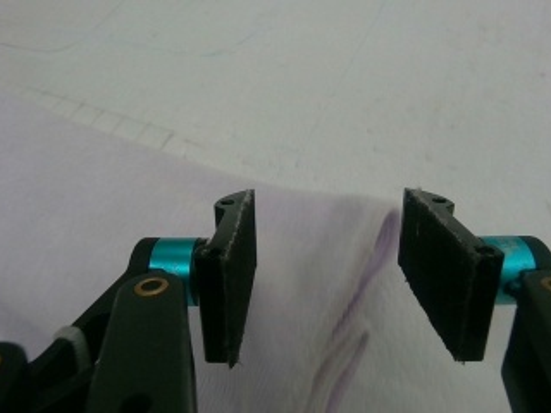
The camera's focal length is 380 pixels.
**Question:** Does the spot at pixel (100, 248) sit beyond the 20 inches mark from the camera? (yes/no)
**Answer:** No.

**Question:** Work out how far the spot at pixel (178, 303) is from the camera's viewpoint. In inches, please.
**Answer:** Close to 2.5 inches.

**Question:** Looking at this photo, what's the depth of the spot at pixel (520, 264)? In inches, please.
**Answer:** It's about 2.8 inches away.

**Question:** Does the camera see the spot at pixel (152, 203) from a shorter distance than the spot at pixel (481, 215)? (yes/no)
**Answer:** No.

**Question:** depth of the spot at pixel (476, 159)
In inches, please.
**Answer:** That's 6.4 inches.

